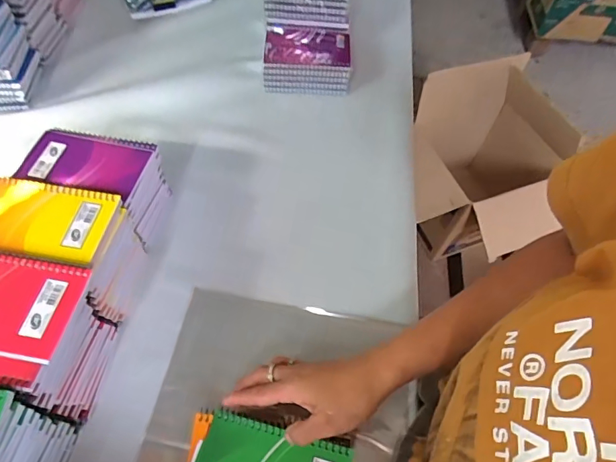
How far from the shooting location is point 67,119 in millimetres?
644

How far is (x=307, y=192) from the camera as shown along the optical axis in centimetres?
60.3

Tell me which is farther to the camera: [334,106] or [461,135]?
[461,135]

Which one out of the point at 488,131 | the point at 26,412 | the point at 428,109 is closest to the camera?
the point at 26,412

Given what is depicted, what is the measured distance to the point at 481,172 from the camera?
4.637ft

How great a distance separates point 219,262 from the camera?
0.526 meters

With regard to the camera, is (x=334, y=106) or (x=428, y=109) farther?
(x=428, y=109)

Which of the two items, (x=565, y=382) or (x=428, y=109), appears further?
(x=428, y=109)

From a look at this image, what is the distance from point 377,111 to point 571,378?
54.2 centimetres

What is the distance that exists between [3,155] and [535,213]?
1.032 meters

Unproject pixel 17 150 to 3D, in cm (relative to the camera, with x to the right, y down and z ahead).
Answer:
(-41.0, -11.3, 62.1)

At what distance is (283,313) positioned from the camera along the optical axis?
495mm

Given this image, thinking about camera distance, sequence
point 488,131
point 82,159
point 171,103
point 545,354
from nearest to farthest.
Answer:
point 545,354
point 82,159
point 171,103
point 488,131

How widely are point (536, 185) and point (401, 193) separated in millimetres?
585

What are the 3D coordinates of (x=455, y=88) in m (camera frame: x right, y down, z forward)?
(0.373, -0.359, 1.137)

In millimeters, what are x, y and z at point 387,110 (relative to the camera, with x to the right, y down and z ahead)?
(123, -187, 696)

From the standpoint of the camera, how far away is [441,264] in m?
1.295

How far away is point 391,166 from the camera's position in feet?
2.071

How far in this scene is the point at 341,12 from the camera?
2.310 feet

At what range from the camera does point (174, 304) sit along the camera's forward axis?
502mm

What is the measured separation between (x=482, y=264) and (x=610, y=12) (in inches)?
51.59

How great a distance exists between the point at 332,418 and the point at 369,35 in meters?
0.734

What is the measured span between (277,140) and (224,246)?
0.669 feet
